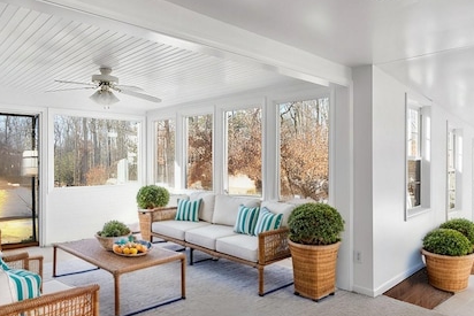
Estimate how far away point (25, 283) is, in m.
2.19
